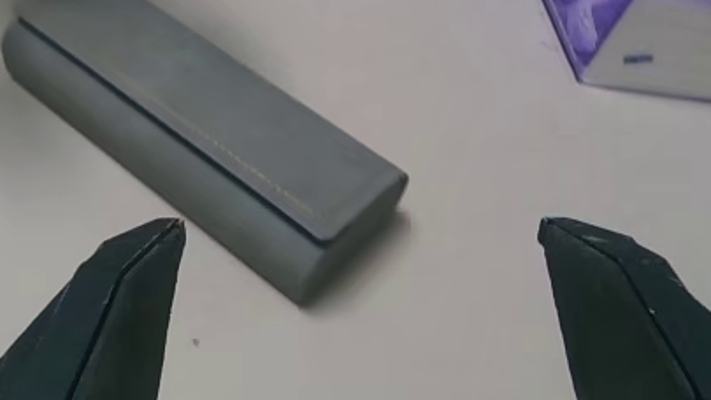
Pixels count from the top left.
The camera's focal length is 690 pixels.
What's the depth to the case at x=202, y=132? (Unit: centimeters) Round it. Answer in JSON.
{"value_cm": 23}
I need the width of the case at x=202, y=132. (Unit: centimeters) Round it. Answer in JSON.
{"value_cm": 6}
